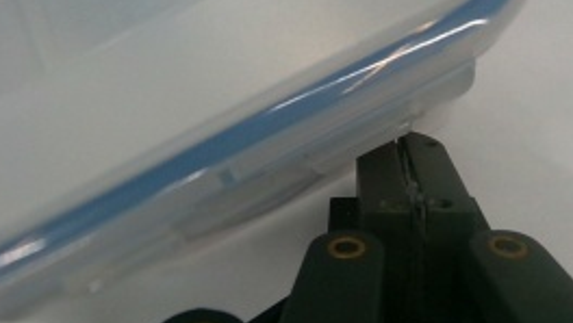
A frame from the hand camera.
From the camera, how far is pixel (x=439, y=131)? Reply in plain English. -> It's about 0.126 meters away.
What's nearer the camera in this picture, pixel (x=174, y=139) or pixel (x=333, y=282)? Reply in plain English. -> It looks like pixel (x=333, y=282) is nearer.
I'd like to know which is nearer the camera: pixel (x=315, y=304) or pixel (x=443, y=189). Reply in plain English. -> The nearer one is pixel (x=315, y=304).
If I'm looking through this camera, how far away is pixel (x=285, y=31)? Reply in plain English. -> Estimated at 0.145 meters.
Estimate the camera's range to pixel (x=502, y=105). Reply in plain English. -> That's 0.130 meters.
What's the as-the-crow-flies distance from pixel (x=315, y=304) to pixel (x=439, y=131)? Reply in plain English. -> I get 0.079 meters.
